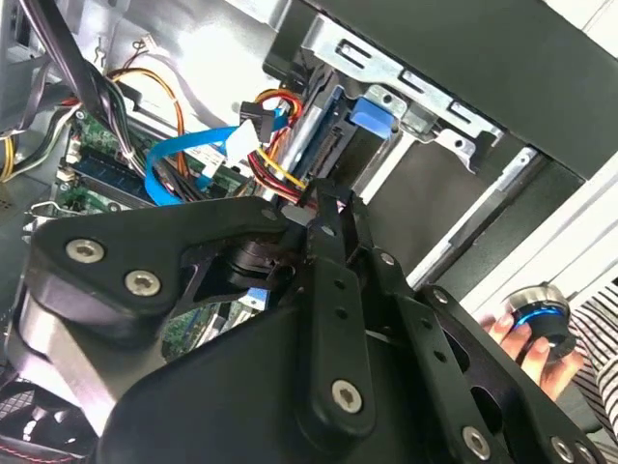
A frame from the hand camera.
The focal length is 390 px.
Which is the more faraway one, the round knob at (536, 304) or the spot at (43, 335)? The round knob at (536, 304) sits farther back.
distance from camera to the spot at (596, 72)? The camera is 12.9 cm from the spot at (596, 72).
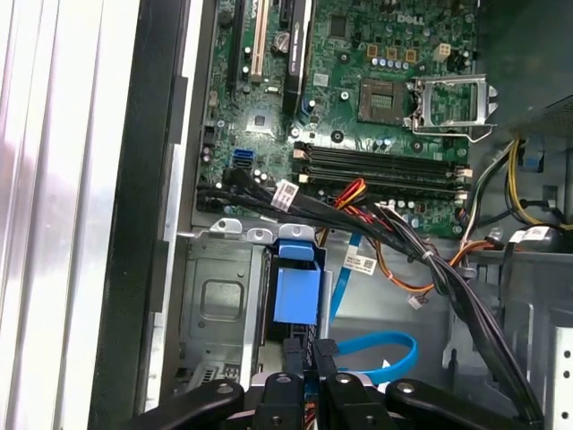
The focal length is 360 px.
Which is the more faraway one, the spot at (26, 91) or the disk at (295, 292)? The spot at (26, 91) sits farther back.
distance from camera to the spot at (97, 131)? The camera is 33.1 cm from the spot at (97, 131).
